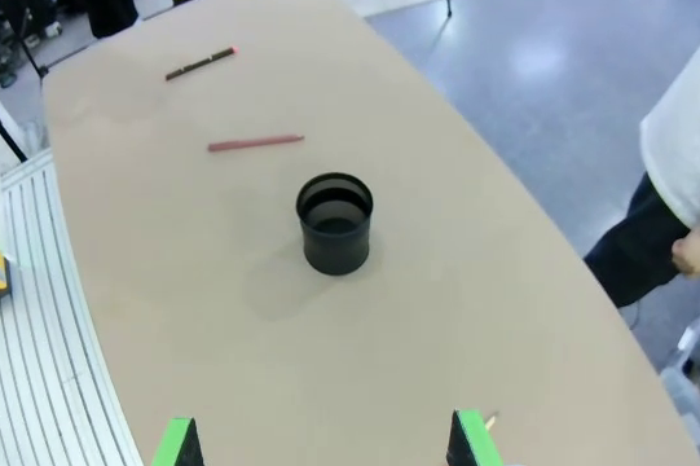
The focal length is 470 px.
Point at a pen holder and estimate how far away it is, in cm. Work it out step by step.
Pixel: (335, 202)
Endpoints: (334, 172), (334, 275)
Size in the image = 275 - 172 = 103 px
Real size ~ 12.0 cm
Distance from the camera = focal length * real size / size in the image = 470 * 12.0 / 103 = 54.8 cm
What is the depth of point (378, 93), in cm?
69.0
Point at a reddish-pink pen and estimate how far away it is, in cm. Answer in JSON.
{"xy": [223, 145], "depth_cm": 66.1}
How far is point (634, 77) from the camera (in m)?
2.009
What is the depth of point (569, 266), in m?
0.556
